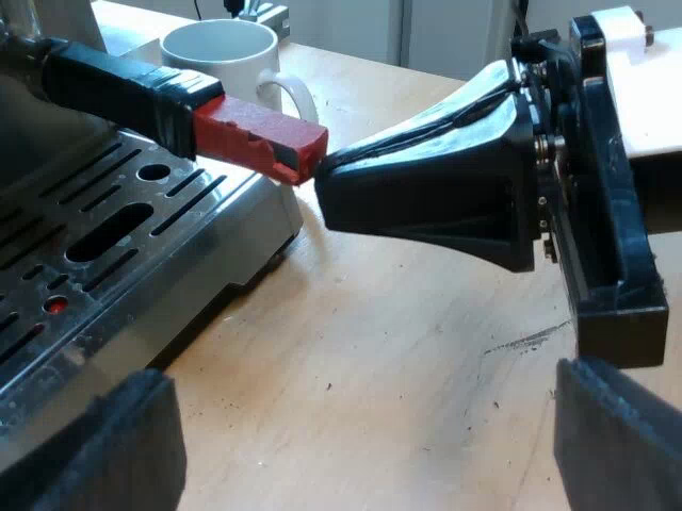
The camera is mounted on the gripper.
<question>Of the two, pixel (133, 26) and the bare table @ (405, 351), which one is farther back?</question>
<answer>pixel (133, 26)</answer>
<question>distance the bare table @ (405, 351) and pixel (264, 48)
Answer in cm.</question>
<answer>25.2 cm</answer>
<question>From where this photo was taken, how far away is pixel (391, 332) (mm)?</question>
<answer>368 mm</answer>
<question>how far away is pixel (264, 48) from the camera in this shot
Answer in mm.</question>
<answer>469 mm</answer>
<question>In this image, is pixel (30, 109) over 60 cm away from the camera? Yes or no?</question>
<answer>no</answer>
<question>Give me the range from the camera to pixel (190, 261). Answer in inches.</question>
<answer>13.1 in</answer>
